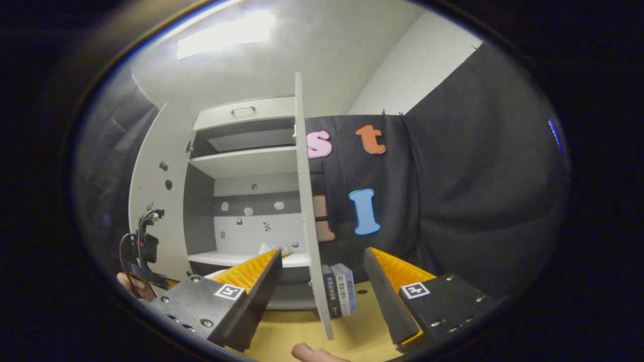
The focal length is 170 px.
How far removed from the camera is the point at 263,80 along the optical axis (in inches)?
61.90

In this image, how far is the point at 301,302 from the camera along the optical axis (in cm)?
42.2

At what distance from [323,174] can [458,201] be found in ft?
2.909

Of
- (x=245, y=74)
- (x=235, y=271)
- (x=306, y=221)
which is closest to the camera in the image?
(x=235, y=271)

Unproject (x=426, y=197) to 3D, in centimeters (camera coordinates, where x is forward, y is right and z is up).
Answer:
(94.3, 71.9, -9.7)

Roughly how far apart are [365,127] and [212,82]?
2019mm

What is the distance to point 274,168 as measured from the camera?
0.767 m

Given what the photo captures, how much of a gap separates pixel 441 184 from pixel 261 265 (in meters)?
1.073

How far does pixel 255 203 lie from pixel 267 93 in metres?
1.945

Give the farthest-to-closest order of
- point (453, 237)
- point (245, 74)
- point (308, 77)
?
1. point (308, 77)
2. point (245, 74)
3. point (453, 237)

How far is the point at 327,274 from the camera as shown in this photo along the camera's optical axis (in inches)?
19.91

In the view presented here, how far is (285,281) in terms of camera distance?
623mm

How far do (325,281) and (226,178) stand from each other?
75.1cm

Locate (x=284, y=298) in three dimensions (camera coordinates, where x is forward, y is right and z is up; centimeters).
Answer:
(45.0, -14.2, -48.7)

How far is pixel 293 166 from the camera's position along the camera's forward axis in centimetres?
77.4

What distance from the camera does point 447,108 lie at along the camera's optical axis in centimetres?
69.6

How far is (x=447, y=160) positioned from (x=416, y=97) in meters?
0.762

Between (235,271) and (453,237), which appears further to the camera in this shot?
(453,237)

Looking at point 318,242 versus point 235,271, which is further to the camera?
point 318,242

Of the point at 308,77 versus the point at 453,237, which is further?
the point at 308,77

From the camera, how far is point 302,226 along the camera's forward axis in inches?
29.65

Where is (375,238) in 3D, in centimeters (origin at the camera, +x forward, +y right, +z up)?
(94.6, 34.1, -38.7)

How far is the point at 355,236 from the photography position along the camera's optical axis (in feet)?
3.131
